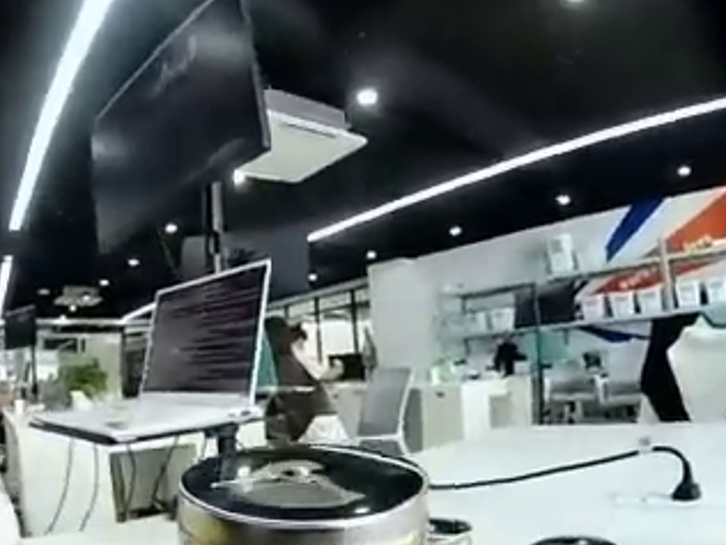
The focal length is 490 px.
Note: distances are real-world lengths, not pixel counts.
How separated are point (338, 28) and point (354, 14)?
0.148m

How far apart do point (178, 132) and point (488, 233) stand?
217.42 inches

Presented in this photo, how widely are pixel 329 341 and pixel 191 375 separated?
207.05 inches

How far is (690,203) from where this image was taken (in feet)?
14.237

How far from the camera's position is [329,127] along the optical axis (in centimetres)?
320.6

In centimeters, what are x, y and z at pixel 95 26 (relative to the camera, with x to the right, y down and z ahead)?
(-116.0, -119.1, 178.4)

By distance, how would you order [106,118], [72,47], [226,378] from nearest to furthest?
[226,378], [106,118], [72,47]

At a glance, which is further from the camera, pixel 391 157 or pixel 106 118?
pixel 391 157

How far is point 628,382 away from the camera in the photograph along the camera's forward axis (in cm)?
389.0

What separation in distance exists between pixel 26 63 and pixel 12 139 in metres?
0.957

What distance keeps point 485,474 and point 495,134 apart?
3836 millimetres

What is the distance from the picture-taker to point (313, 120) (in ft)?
10.255

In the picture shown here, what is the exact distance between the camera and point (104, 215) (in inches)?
38.42

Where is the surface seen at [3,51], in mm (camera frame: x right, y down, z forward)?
(-2117, -1492, 2173)

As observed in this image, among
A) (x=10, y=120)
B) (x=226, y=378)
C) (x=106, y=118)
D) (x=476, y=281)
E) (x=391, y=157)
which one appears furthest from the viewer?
(x=476, y=281)

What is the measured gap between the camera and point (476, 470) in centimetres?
70.9

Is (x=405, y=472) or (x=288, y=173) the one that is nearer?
(x=405, y=472)

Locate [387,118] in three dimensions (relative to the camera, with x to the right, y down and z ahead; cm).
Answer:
(21.2, -123.7, 376.4)

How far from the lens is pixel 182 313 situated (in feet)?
2.882

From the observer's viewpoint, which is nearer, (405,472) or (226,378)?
(405,472)

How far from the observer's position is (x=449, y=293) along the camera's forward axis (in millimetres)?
5790

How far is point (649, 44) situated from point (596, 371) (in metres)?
3.075

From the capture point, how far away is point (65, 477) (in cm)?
151.2
